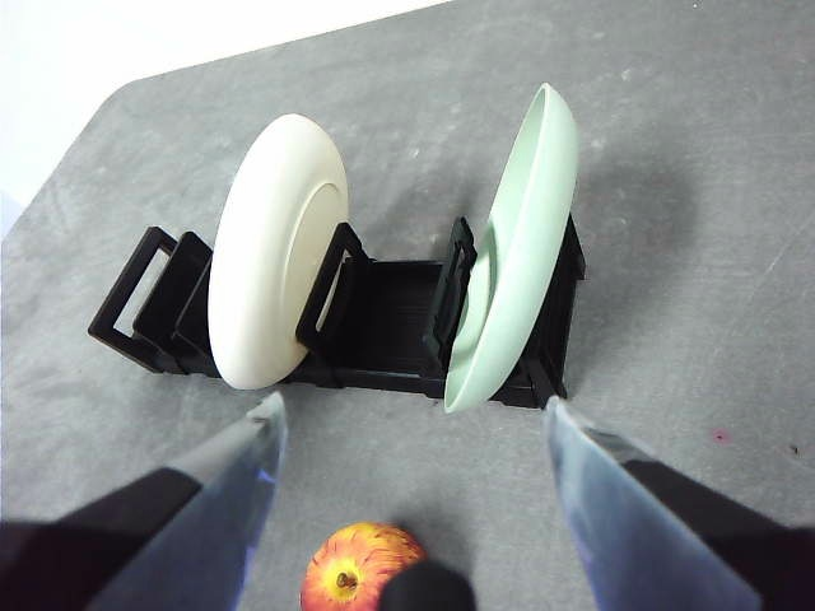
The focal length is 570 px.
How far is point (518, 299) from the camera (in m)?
0.268
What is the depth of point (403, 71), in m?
0.664
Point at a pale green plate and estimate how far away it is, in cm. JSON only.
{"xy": [518, 248], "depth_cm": 26.0}
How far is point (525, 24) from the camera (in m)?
0.622
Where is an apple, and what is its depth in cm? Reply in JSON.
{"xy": [349, 572], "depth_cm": 31.5}
